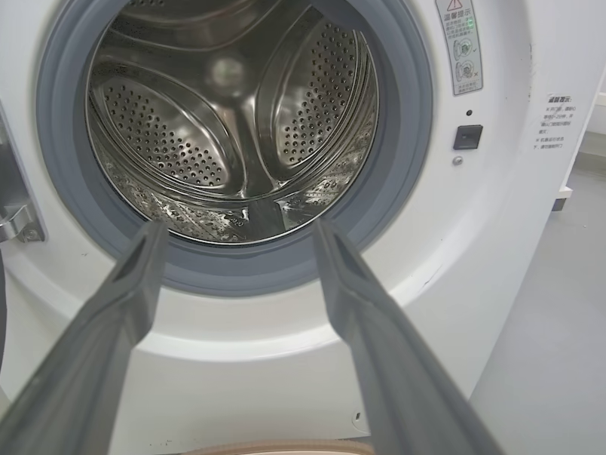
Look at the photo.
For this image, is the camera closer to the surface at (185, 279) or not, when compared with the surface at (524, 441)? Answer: Yes
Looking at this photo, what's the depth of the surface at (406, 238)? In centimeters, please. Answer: Approx. 41.4 cm
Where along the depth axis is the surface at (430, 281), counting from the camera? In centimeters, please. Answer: Approx. 42.6 cm
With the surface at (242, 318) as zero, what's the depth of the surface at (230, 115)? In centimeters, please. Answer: Approx. 25.3 cm
